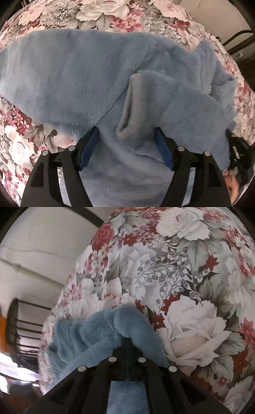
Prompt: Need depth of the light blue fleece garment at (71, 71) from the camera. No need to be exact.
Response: 10 cm

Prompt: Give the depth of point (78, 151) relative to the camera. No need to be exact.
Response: 7 cm

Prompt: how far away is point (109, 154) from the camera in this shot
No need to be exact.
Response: 11 cm

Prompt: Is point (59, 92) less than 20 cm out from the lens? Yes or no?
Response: Yes

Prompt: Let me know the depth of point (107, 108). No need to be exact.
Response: 11 cm

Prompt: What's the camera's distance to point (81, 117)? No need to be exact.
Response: 11 cm

